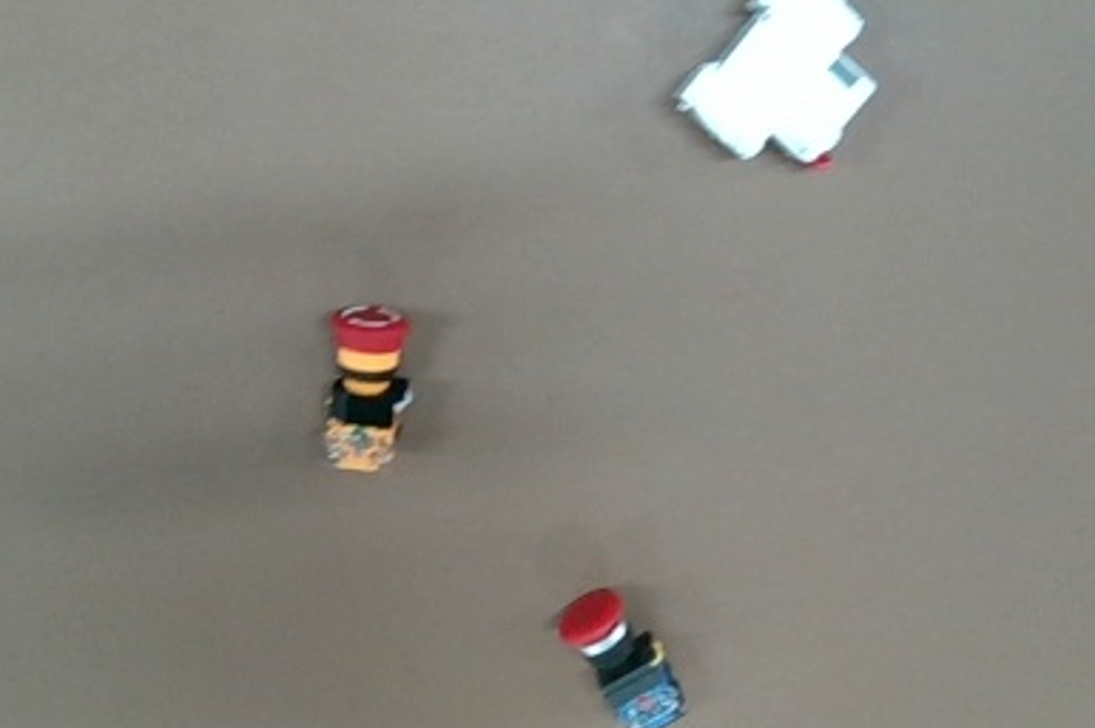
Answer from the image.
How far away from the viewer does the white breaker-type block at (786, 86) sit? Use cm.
49.1cm
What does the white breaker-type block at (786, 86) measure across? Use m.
0.079m
